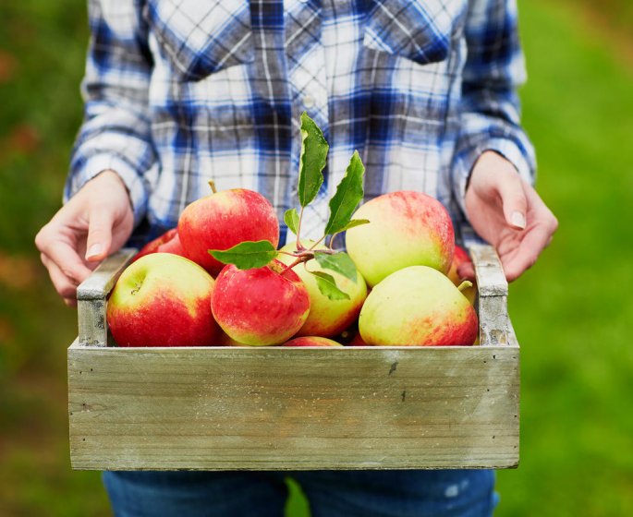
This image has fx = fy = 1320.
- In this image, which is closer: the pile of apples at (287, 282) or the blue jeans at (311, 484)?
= pile of apples
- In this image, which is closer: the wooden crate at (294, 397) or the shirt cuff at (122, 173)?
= wooden crate
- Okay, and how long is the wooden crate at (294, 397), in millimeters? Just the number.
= 316
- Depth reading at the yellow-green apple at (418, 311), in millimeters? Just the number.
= 953
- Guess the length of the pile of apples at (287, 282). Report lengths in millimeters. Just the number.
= 262
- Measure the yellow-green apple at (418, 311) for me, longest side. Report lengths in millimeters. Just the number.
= 83
